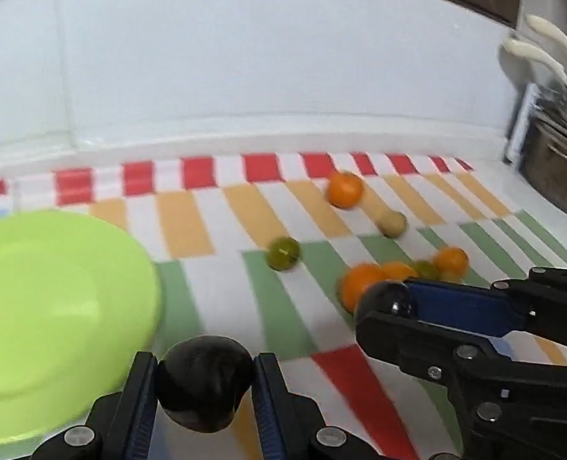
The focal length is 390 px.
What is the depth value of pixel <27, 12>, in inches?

around 11 in

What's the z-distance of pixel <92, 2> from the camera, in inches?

around 12 in

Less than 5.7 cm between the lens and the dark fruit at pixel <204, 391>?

no

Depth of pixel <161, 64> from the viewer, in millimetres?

around 365 mm

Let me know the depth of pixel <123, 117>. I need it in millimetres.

around 380 mm

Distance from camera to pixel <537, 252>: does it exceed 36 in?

no

